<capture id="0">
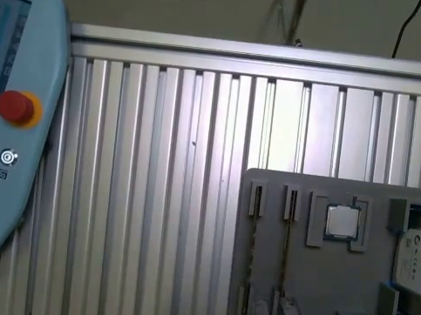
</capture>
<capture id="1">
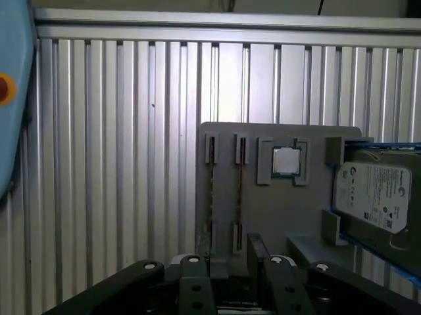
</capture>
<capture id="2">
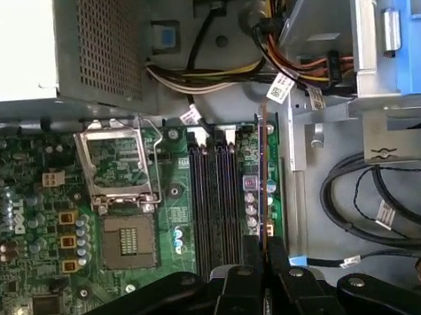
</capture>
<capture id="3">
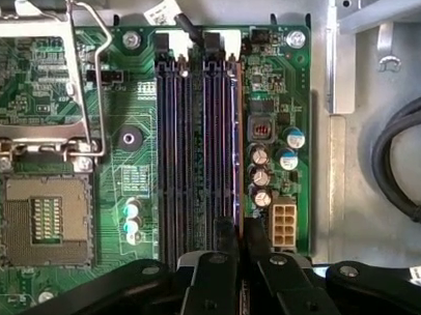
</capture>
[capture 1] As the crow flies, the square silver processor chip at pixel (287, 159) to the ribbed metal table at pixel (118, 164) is 20.9 centimeters.
